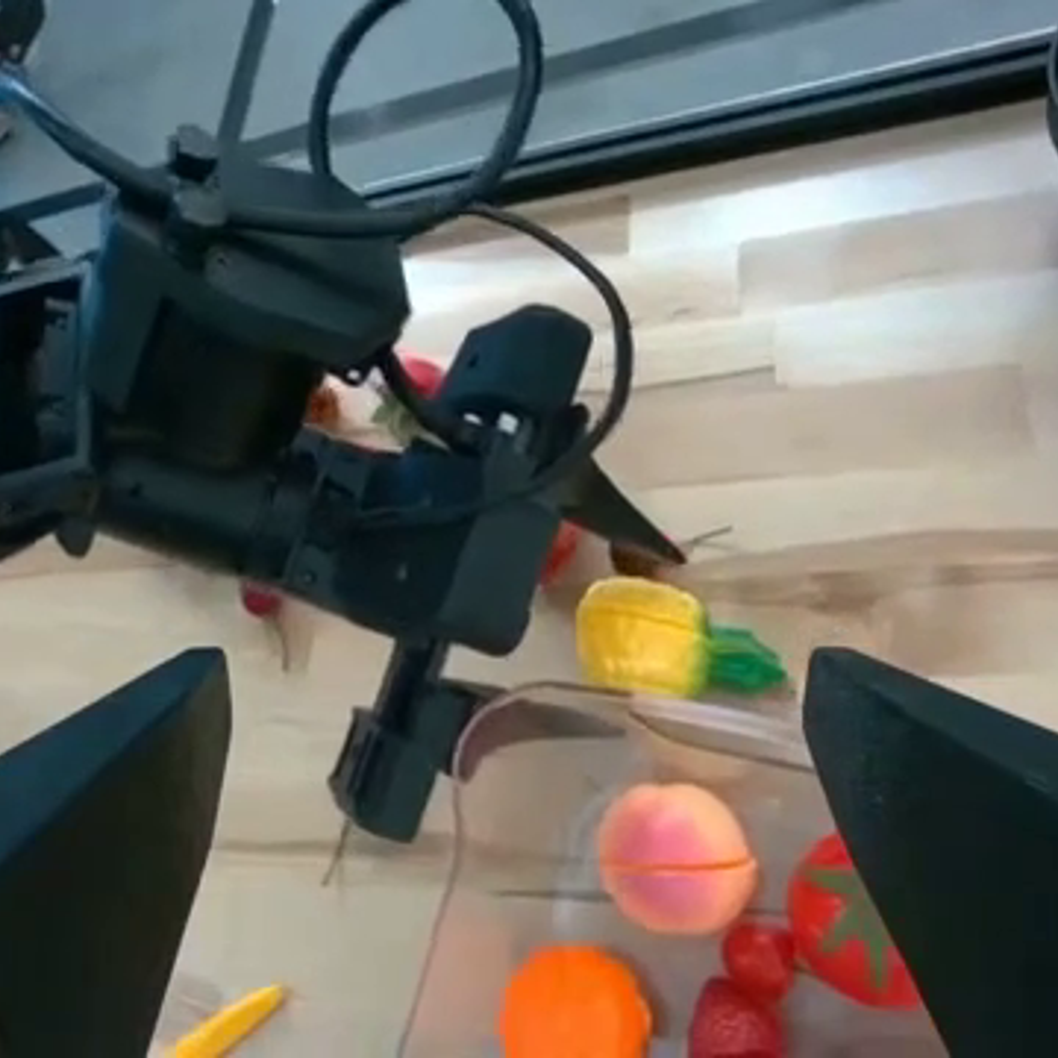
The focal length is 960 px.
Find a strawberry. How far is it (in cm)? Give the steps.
Pixel: (756, 950)
Edges: (759, 921), (759, 997)
Size in the image = 997 - 921 = 76 px
True size ≈ 2.4 cm
Distance = focal length * true size / size in the image = 960 * 2.4 / 76 = 30.3 cm
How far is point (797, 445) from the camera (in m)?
0.41
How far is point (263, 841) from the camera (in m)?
0.44
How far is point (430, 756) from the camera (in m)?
0.31
